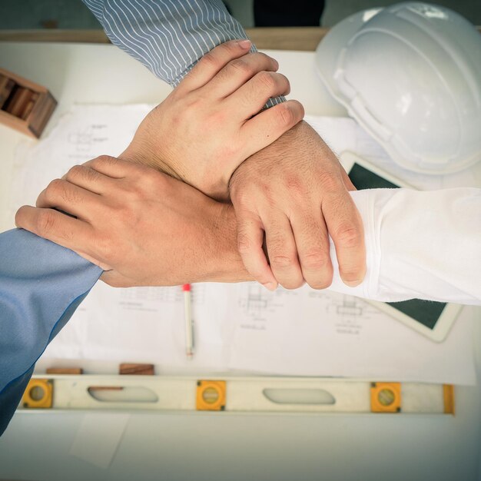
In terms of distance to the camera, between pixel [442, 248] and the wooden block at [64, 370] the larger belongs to the wooden block at [64, 370].
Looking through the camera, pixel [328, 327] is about 76 centimetres away.
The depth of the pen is 76 centimetres.
